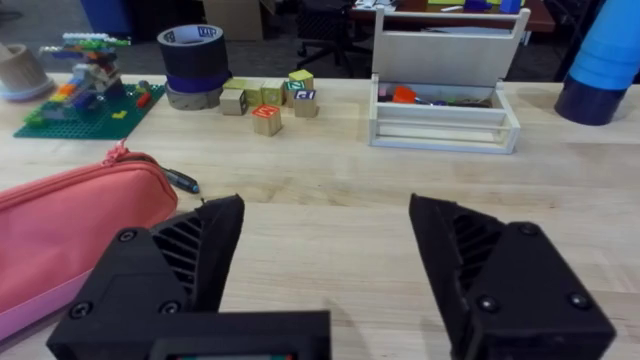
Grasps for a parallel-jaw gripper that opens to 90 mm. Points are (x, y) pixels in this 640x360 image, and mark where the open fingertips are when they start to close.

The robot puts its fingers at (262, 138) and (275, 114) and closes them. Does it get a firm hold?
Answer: Yes

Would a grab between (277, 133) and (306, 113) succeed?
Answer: No

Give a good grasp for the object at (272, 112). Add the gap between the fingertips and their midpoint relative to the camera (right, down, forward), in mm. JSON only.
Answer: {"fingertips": [[245, 131], [290, 124]], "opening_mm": 62, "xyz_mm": [-78, -65, 506]}

